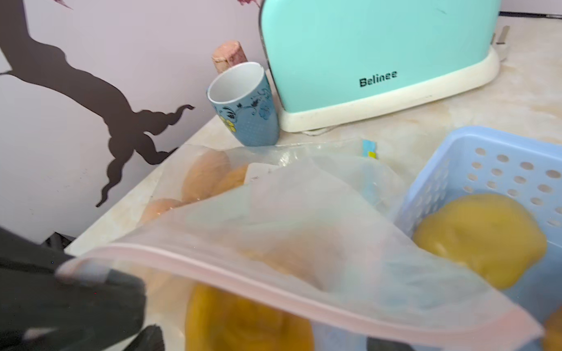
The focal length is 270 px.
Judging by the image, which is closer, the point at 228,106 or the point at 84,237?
the point at 228,106

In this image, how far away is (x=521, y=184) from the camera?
22.5 cm

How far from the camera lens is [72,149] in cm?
43.7

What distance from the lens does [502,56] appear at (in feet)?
1.227

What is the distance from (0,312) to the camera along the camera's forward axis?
0.061 meters

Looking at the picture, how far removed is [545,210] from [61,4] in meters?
0.577

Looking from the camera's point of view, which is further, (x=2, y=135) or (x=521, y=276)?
(x=2, y=135)

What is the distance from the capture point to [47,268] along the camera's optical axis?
0.235ft

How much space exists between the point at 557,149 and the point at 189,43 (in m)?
0.505

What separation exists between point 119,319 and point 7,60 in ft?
1.480

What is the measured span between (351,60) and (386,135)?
0.099 m

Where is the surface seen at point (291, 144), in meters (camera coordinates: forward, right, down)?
(0.375, 0.013, -0.039)

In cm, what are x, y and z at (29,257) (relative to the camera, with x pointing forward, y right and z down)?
(7.0, -6.9, 2.1)

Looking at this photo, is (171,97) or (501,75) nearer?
(501,75)

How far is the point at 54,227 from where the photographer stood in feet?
1.522

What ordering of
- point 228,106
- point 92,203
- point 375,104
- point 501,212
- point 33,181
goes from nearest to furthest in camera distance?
point 501,212, point 228,106, point 375,104, point 33,181, point 92,203

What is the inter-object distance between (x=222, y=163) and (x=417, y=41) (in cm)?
25.8

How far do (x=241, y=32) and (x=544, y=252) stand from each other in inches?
21.16

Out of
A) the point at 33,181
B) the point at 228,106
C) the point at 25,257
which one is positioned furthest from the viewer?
the point at 33,181

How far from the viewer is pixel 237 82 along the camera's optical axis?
15.11 inches

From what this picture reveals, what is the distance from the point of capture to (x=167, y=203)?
31.7 centimetres

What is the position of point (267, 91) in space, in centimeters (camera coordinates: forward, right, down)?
(35.3, -1.8, -10.0)

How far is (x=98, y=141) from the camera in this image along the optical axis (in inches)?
18.03
